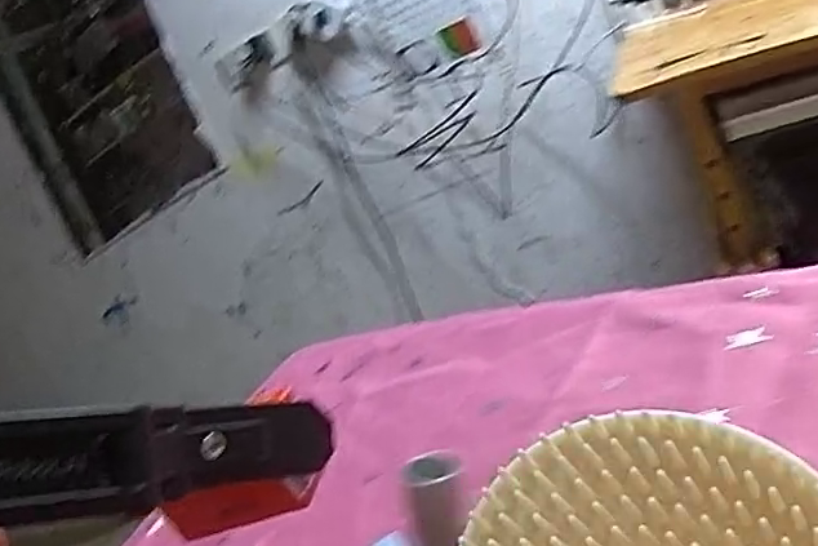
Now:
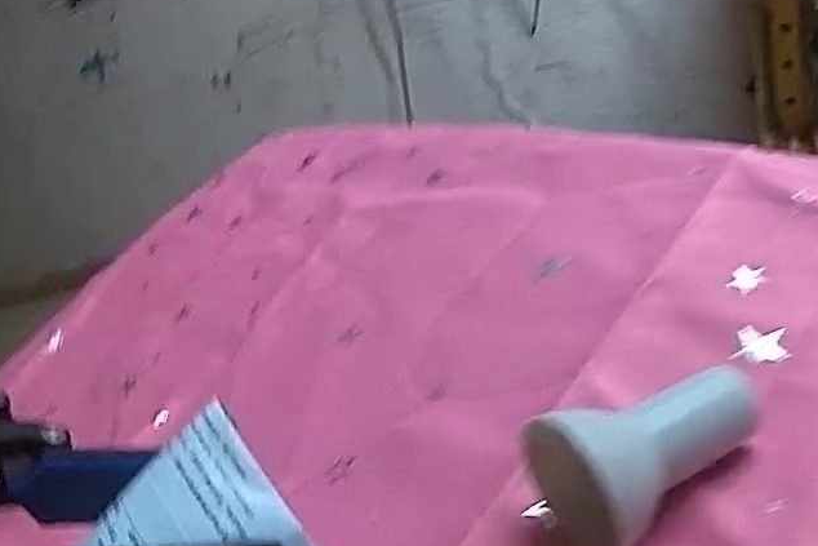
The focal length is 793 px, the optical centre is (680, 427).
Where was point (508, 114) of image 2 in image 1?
[502, 293]
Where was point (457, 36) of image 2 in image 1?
[441, 232]
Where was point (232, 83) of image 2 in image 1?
[247, 309]
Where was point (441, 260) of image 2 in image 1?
[425, 418]
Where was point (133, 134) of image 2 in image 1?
[164, 370]
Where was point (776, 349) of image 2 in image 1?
hidden
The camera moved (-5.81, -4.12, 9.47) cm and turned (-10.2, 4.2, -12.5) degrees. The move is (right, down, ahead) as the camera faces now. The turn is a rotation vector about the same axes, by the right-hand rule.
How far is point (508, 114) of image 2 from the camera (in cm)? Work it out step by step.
Match in image 1: (502, 293)
Lens distortion: too large to triangulate
Estimated depth ≈ 154.2 cm
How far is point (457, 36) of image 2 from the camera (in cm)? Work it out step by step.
Match in image 1: (441, 232)
Lens distortion: too large to triangulate
Estimated depth ≈ 141.7 cm
